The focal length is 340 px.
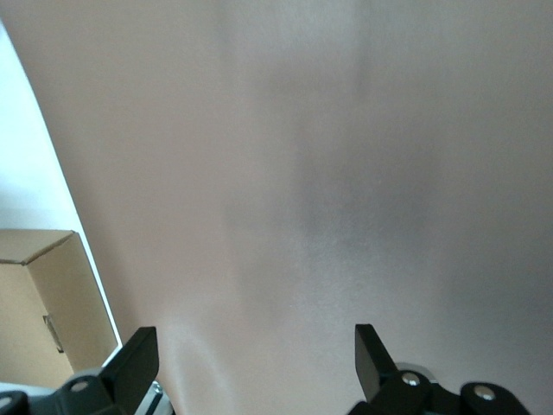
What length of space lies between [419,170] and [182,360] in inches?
13.24

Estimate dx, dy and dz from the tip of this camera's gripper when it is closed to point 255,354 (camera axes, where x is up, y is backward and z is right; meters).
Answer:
(-0.103, -0.211, -0.015)

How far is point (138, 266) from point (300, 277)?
168 millimetres

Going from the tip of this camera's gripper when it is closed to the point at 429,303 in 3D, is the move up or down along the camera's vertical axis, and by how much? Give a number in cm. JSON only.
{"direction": "down", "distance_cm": 3.0}

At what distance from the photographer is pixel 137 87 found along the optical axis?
26.9cm

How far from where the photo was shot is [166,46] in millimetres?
252

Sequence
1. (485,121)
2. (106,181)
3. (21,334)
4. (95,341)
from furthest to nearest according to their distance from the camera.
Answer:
(95,341), (21,334), (106,181), (485,121)

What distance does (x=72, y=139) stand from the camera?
0.30 m

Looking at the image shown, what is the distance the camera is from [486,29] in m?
0.22

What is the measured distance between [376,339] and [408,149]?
17.1cm

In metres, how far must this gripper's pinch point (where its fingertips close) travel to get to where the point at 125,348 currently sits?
0.06

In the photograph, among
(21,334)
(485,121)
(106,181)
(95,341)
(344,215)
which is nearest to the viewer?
(485,121)

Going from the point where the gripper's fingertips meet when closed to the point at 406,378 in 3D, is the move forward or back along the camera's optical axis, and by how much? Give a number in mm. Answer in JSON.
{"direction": "back", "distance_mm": 60}

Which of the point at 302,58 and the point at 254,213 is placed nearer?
the point at 302,58

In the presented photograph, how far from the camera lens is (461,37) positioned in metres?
0.22

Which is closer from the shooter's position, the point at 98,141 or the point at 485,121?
the point at 485,121

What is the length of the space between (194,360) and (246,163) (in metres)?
0.25

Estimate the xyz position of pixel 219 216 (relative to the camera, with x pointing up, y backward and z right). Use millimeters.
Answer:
(-7, -307, -55)

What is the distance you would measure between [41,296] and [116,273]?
0.07m

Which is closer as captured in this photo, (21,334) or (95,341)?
(21,334)

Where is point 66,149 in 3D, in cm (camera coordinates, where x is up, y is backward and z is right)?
(5.4, -30.0, -19.2)

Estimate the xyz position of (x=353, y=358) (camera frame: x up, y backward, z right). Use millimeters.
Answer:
(-159, -355, 80)

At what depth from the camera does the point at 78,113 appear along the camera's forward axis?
0.28 metres

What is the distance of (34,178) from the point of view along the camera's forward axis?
0.32 m

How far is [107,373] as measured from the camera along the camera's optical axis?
11.4cm

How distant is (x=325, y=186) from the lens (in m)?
0.28

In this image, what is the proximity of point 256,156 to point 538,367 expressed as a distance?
1.111 ft
